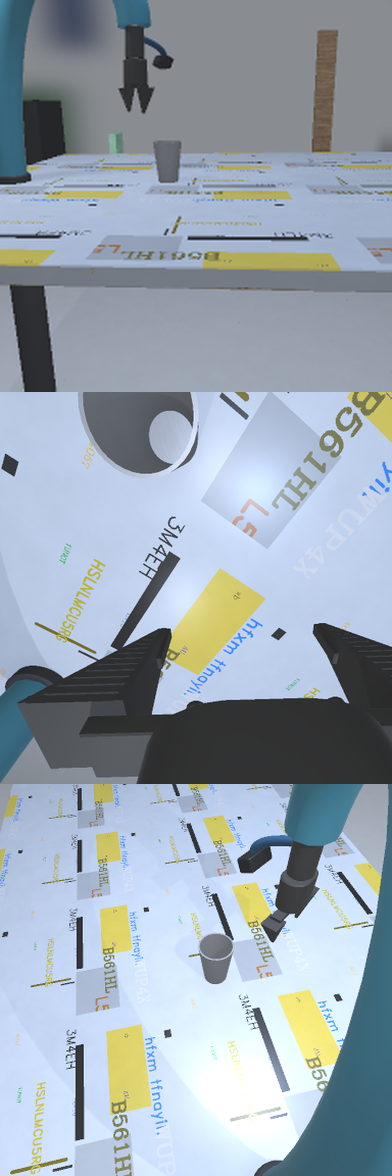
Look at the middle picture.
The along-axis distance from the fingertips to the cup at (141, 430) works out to 15.7cm.
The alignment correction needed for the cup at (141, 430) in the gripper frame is 8.2cm to the left and 11.3cm up.
